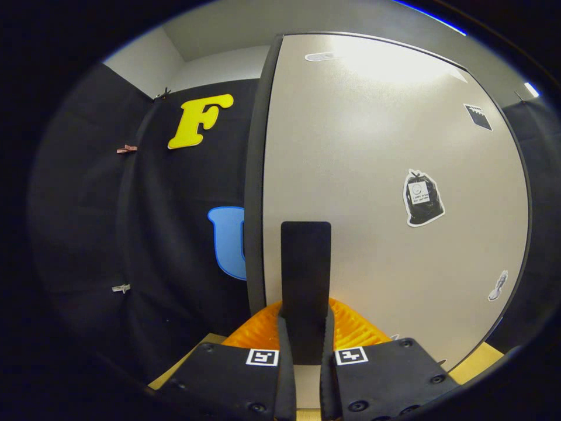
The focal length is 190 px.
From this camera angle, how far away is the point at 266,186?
13.2cm

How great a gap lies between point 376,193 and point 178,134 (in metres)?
0.803

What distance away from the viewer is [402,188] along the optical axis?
11.6 centimetres

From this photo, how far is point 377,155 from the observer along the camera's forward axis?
120 millimetres

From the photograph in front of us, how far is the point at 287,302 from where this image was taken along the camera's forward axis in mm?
101

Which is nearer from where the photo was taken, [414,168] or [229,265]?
[414,168]

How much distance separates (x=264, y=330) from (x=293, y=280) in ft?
0.136

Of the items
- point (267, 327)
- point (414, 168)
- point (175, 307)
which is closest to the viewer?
point (267, 327)

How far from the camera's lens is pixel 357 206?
0.397 ft

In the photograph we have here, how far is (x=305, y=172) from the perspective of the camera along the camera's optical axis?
128 mm

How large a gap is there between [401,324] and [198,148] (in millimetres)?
787

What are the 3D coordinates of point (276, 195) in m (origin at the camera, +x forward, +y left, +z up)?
(0.131, 0.003, 0.012)

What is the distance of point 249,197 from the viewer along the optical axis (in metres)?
0.134

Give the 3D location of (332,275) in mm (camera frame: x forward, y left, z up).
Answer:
(121, -36, -53)

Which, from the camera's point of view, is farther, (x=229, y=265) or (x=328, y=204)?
(x=229, y=265)

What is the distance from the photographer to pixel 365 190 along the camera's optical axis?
121mm

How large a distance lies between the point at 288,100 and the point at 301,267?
148 mm

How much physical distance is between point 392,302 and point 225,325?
75.9cm

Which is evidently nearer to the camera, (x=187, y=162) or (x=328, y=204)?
(x=328, y=204)

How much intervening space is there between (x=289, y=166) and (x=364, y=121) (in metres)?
0.076

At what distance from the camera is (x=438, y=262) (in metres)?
0.105

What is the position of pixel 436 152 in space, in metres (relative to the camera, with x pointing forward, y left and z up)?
(0.111, -0.131, 0.058)

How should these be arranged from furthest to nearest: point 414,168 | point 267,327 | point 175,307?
point 175,307 > point 414,168 > point 267,327
